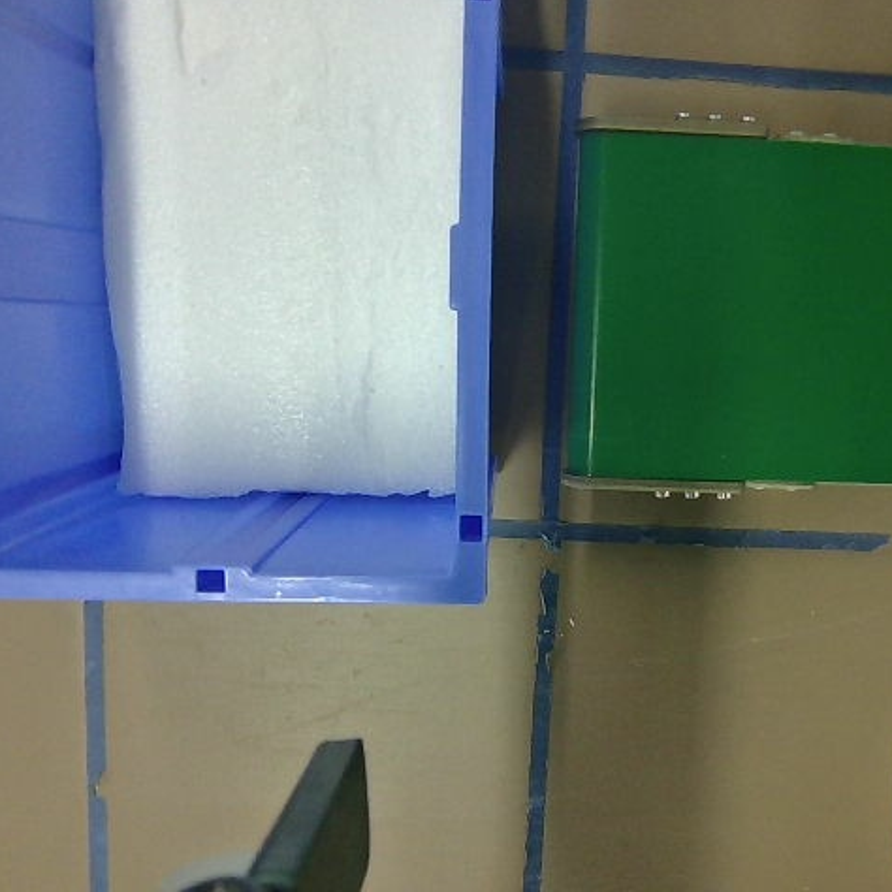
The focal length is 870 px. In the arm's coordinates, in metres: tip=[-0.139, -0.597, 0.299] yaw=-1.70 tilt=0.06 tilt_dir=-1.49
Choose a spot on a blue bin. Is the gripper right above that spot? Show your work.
Blue bin: pixel (46, 525)
Where the gripper would land: (553, 494)
Offset right in the picture ~ -0.217 m
Offset up in the picture ~ 0.008 m (measured parallel to the ground, though from here the point appears below the landing spot)
Picture right, in the arm's axes = (cos(yaw), sin(yaw)) = (cos(-1.70), sin(-1.70)) = (-0.129, -0.992)
Picture up, in the arm's axes = (-sin(yaw), cos(yaw)) = (0.992, -0.129)
Move = offset right * picture right + offset up * picture up = -0.217 * (-0.129, -0.992) + 0.008 * (0.992, -0.129) = (0.036, 0.214) m
Target = tip + move = (-0.139, -0.597) + (0.036, 0.214) = (-0.103, -0.383) m
Length of the move = sqrt(0.036**2 + 0.214**2) = 0.217 m
Lined up (within 0.02 m)? 0.217 >= 0.02, so no
